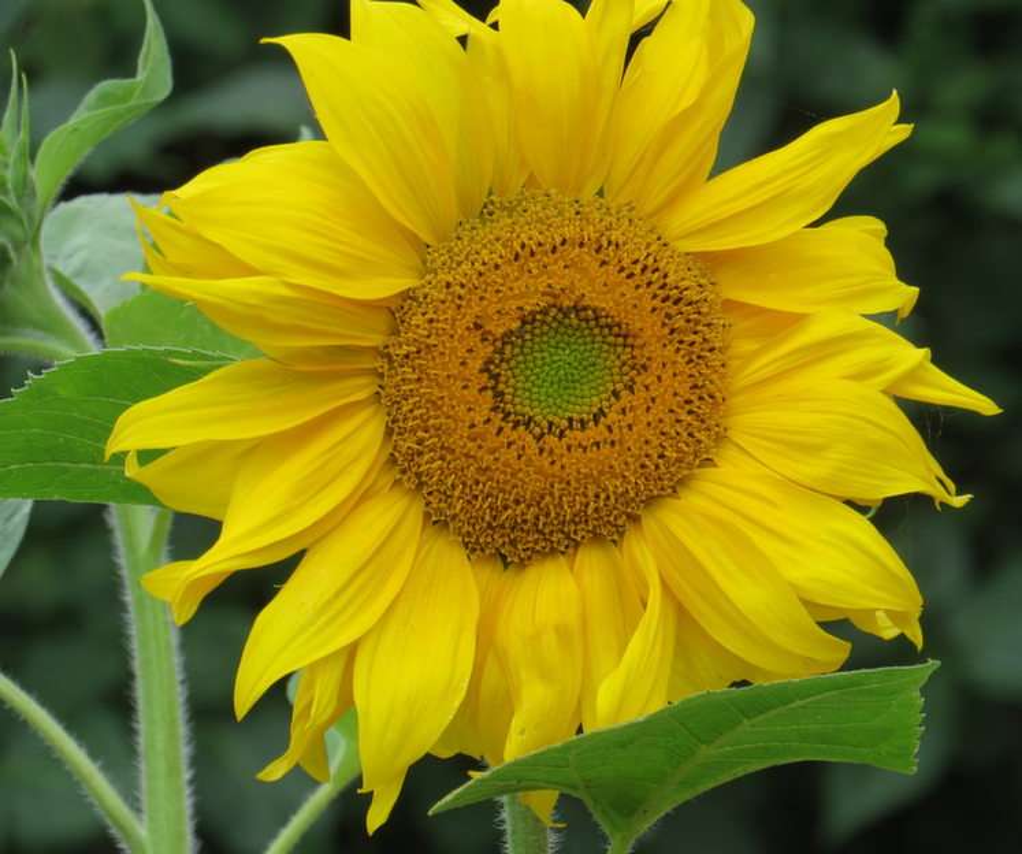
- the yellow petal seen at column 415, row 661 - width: 2.3 cm.
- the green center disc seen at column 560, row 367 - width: 2.7 cm.
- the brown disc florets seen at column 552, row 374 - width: 7.3 cm.
